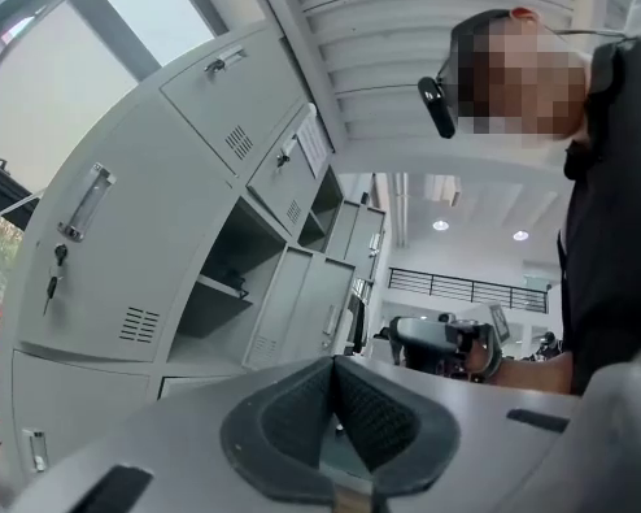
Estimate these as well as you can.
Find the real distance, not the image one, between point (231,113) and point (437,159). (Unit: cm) 165.9
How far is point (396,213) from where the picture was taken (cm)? 518.2
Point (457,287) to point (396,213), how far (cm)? 294.0
